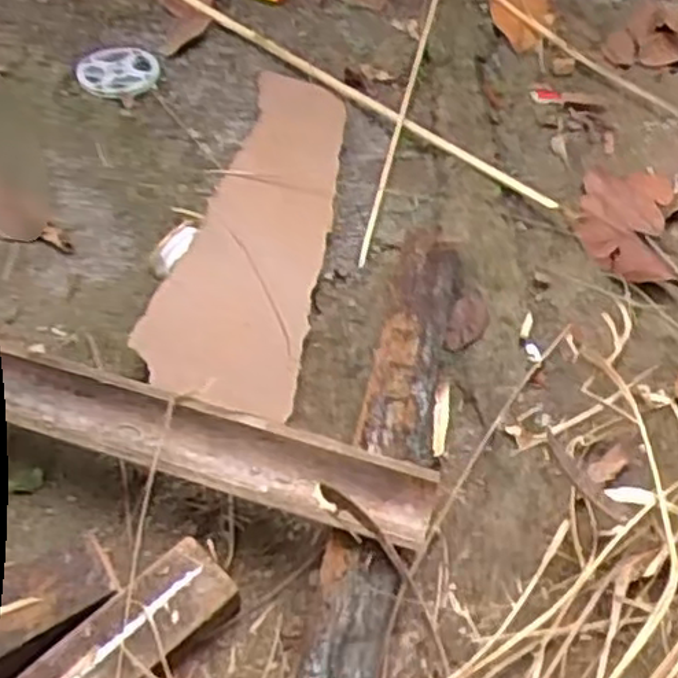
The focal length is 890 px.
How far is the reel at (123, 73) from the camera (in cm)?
107.8
